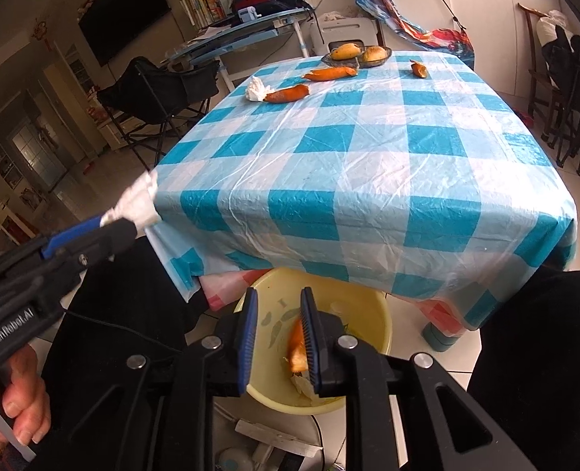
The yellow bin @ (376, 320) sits 30.8 centimeters from the camera.
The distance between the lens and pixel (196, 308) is 37.0 centimeters.
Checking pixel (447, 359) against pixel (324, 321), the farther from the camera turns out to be pixel (447, 359).
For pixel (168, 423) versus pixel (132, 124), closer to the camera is pixel (168, 423).
